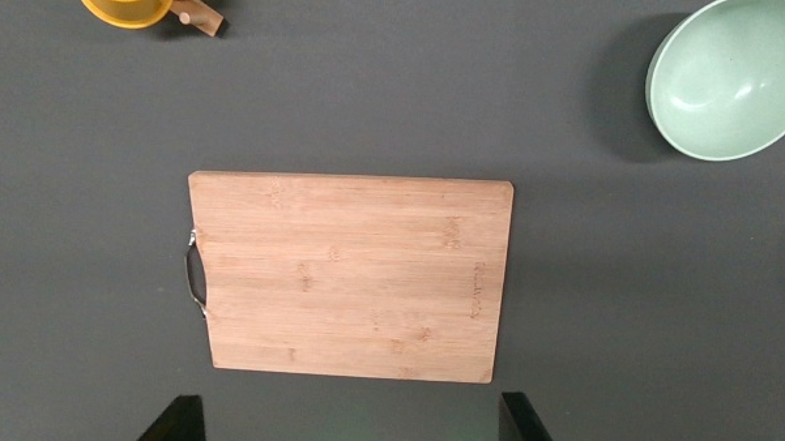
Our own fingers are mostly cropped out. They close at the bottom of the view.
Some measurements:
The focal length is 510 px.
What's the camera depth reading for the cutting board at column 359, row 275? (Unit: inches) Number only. 21.5
